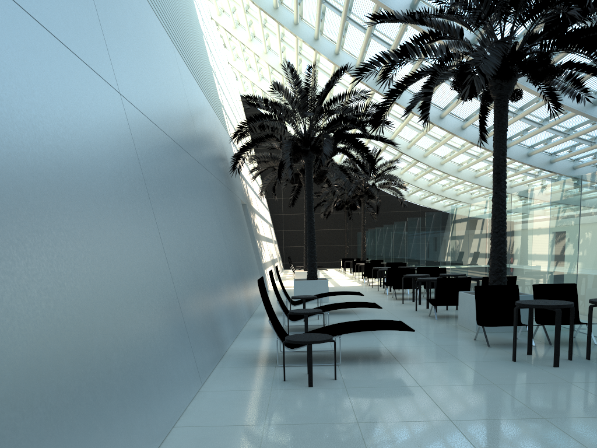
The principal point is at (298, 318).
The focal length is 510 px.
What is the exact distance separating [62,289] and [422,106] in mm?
6566

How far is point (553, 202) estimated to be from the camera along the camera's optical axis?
28.2 ft

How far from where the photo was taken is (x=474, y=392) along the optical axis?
5.32 m

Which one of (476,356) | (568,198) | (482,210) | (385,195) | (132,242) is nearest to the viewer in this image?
(132,242)

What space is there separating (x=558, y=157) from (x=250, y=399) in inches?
755

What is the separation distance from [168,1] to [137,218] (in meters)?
8.53

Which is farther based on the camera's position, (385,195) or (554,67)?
(385,195)

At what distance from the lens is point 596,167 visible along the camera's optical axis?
20.3 m

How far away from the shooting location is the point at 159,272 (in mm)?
5218

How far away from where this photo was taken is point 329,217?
128 feet

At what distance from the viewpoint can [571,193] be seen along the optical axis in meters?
8.59

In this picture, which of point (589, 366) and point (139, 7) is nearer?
point (589, 366)

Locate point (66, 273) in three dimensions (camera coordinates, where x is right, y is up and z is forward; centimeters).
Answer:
(-145, 28, 317)

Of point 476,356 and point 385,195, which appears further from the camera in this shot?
point 385,195

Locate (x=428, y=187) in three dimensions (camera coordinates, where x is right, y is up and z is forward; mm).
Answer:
(8274, 8320, 32277)

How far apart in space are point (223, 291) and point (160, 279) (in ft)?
12.1

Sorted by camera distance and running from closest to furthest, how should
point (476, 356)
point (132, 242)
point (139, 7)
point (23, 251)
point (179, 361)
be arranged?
1. point (23, 251)
2. point (132, 242)
3. point (179, 361)
4. point (476, 356)
5. point (139, 7)

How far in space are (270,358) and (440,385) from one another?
2.55 m

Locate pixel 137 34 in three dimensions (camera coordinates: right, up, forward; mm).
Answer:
(-2219, 3921, 7023)

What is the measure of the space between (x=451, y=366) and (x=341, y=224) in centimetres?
3355

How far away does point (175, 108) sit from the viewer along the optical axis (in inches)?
338

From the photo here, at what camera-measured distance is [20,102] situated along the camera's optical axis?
3.12 metres

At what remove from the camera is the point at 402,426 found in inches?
172
